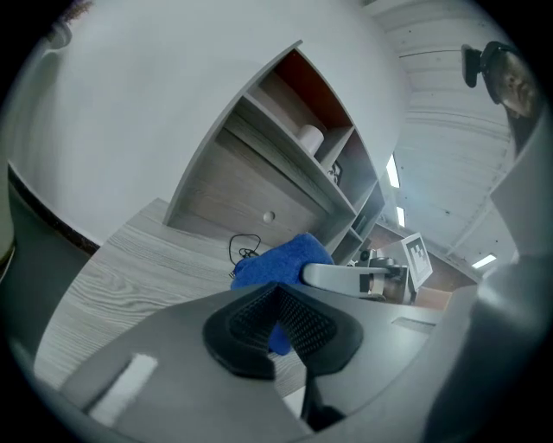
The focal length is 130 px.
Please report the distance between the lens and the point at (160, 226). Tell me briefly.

I'd estimate 23.6 centimetres.

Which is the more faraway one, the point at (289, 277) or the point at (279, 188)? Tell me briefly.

The point at (279, 188) is more distant.

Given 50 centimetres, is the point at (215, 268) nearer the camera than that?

yep

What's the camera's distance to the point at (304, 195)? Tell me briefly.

Roughly 55.4 centimetres.

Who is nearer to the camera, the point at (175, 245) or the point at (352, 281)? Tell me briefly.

The point at (352, 281), I think.

